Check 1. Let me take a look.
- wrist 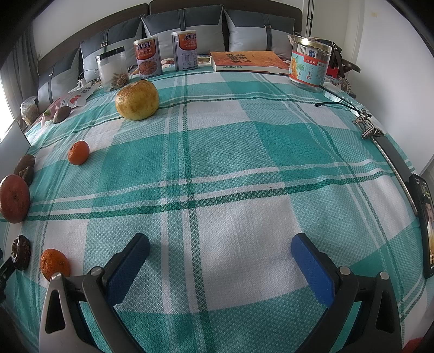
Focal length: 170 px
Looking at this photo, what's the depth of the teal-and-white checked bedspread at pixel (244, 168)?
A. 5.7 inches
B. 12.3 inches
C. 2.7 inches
A.
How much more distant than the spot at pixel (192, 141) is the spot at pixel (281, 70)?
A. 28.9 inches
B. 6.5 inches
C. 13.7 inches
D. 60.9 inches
B.
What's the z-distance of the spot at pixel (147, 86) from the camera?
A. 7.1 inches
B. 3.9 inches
A.
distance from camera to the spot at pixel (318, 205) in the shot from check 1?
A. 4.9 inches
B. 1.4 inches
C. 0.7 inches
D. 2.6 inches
A.
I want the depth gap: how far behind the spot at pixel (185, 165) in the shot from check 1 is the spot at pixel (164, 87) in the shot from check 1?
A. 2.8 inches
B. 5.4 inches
B.
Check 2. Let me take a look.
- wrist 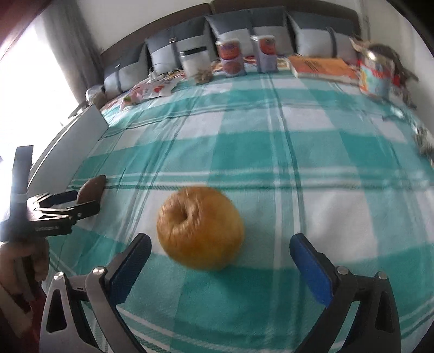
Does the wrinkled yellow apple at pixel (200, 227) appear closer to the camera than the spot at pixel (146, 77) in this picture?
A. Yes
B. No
A.
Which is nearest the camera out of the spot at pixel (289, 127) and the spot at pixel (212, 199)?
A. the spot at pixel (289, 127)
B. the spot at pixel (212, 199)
B.
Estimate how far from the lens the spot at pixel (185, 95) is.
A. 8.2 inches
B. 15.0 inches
B.
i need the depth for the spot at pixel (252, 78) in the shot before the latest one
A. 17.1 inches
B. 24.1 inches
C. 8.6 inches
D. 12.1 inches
D.
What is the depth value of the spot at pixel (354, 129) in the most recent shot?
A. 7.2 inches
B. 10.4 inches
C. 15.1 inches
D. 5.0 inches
A.
